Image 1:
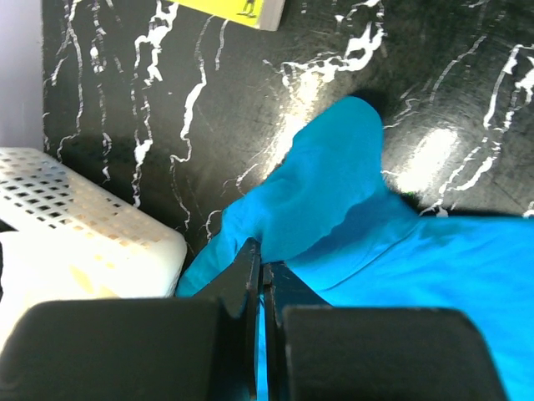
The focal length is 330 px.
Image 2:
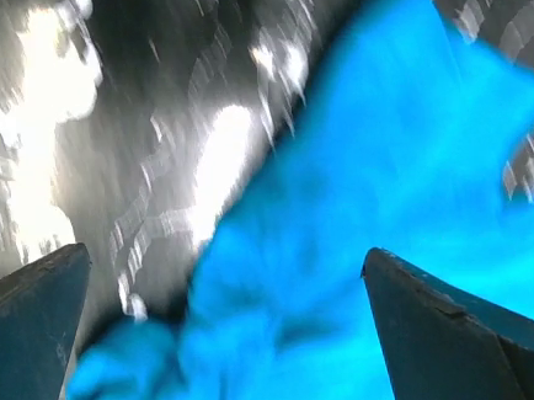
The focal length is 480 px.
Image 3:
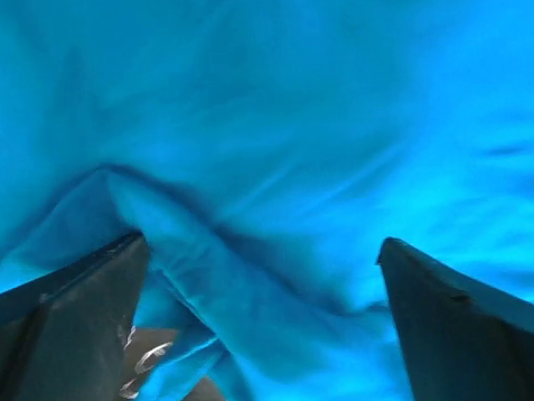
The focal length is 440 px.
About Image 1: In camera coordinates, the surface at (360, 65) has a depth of 7.8 inches.
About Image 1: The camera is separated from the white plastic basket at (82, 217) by 9.7 inches.
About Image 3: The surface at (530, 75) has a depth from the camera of 5.5 inches.
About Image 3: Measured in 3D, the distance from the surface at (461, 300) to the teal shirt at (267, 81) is 3.0 inches.
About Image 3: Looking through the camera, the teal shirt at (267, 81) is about 4.8 inches away.
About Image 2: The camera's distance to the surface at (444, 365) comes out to 3.7 inches.
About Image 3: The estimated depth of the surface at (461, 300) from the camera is 3.5 inches.
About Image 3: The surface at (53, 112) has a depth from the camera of 4.6 inches.
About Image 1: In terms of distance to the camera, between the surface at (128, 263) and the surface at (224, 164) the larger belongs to the surface at (224, 164).
